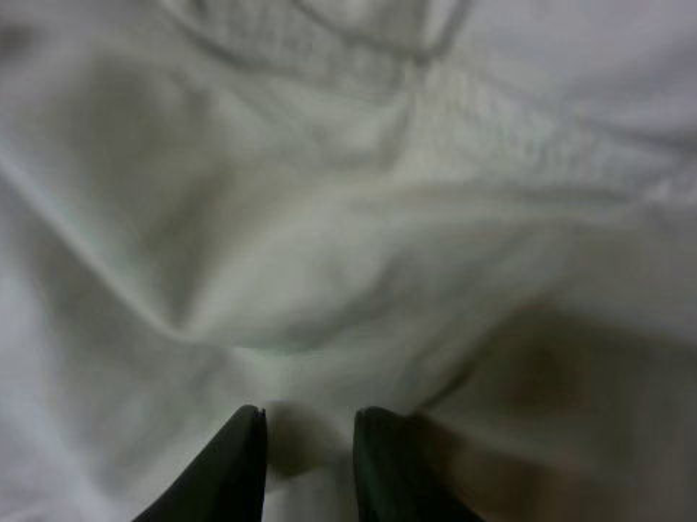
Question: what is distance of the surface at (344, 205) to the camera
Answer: 13.6 centimeters.

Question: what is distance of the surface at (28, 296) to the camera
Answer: 16.1 centimeters.

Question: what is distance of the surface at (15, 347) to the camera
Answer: 16.0 centimeters.

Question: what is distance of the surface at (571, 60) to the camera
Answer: 12.0 centimeters.

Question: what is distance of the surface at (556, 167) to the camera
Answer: 12.3 centimeters.

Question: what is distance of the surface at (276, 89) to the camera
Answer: 13.7 centimeters.

